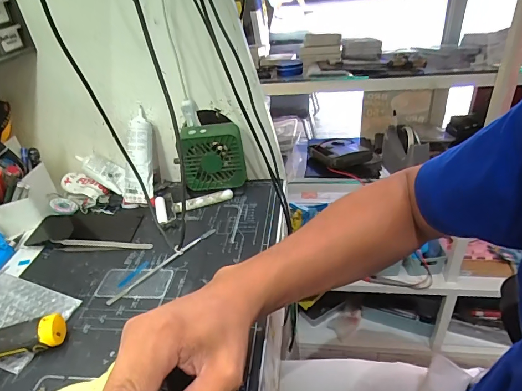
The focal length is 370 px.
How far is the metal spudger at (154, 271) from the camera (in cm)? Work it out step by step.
Opposite edges: (106, 304), (213, 229)
Physical size across the view ≈ 17.1 cm
Size in the image = √((213 − 106)² + (304 − 229)²) = 131 px
Distance = focal length × physical size ÷ size in the image = 370 × 17.1 ÷ 131 = 48.3 cm
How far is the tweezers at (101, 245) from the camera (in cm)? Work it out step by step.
Opposite edges: (50, 242), (152, 247)
Physical size across the view ≈ 14.3 cm
Size in the image = √((152 − 50)² + (247 − 242)²) = 102 px
Distance = focal length × physical size ÷ size in the image = 370 × 14.3 ÷ 102 = 51.9 cm
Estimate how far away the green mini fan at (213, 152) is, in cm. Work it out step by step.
Opposite edges: (213, 124), (213, 190)
Physical size across the view ≈ 10.4 cm
Size in the image = 190 − 124 = 66 px
Distance = focal length × physical size ÷ size in the image = 370 × 10.4 ÷ 66 = 58.3 cm
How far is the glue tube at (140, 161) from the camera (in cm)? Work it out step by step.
Opposite edges: (140, 106), (140, 204)
Physical size across the view ≈ 15.5 cm
Size in the image = 204 − 106 = 98 px
Distance = focal length × physical size ÷ size in the image = 370 × 15.5 ÷ 98 = 58.5 cm
